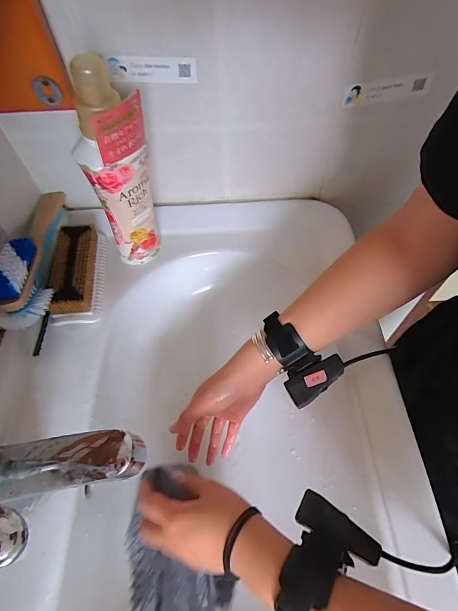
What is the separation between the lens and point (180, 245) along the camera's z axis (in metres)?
0.54

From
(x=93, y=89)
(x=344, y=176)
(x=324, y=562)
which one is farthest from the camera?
(x=344, y=176)

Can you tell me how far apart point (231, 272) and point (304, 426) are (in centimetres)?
24.4

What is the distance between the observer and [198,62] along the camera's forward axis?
38.9cm

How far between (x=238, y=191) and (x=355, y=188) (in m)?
0.18

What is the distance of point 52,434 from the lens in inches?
15.55

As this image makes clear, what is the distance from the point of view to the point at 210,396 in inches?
15.43

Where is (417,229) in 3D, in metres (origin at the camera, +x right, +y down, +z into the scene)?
(0.162, -0.065, 0.296)

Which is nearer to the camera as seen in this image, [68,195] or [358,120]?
[358,120]

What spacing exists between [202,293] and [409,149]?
36.3 centimetres

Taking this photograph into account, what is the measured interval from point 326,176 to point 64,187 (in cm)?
39.9

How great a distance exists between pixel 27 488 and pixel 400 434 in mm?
358

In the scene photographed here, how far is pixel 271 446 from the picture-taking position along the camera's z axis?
472 mm

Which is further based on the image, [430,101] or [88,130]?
[430,101]

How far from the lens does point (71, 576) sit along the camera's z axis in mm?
437

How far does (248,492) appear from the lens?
45.0 centimetres

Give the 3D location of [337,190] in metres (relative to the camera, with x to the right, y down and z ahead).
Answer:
(0.172, -0.182, 0.544)

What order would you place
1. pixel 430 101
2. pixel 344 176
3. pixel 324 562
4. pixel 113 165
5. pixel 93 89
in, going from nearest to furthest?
1. pixel 324 562
2. pixel 93 89
3. pixel 113 165
4. pixel 430 101
5. pixel 344 176

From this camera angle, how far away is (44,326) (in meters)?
0.43

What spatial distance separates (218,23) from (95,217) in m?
0.32

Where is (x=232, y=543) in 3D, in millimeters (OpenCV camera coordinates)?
(3, 195, 282)

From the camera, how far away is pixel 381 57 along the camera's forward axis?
15.29 inches
